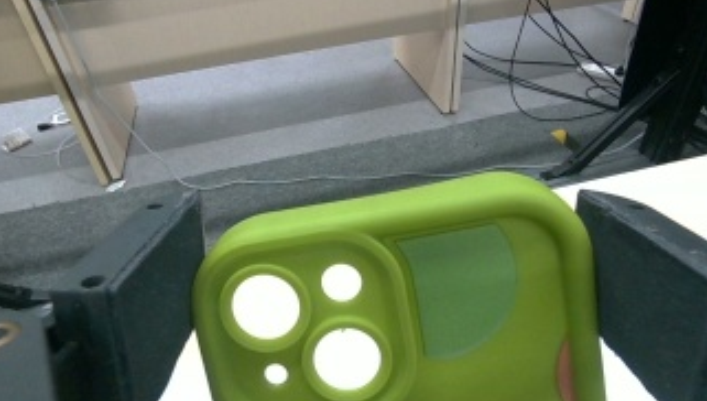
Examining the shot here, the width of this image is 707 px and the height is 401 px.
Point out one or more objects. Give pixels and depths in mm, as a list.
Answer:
- green phone case (410,324): 88 mm

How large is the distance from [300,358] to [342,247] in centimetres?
2.3

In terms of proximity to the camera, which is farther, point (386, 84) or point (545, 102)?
point (386, 84)

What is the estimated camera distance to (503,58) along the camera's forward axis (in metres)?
1.999

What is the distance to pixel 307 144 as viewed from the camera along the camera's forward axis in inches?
65.83

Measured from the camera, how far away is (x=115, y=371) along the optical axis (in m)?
0.069

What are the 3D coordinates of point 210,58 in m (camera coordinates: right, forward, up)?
(-0.447, 1.470, 0.445)

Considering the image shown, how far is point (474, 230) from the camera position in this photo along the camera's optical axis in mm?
88

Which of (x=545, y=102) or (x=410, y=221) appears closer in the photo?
(x=410, y=221)

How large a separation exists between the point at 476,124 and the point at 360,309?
166.6 cm

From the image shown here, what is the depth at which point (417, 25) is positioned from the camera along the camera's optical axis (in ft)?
5.100

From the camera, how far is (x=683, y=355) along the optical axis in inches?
2.88

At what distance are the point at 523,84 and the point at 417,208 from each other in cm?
192.8

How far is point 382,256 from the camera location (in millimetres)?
86

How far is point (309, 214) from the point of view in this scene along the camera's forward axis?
0.290ft

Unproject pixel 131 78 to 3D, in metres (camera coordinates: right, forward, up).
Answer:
(-0.682, 1.440, 0.376)

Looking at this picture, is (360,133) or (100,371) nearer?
(100,371)

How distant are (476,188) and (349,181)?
1.398 meters
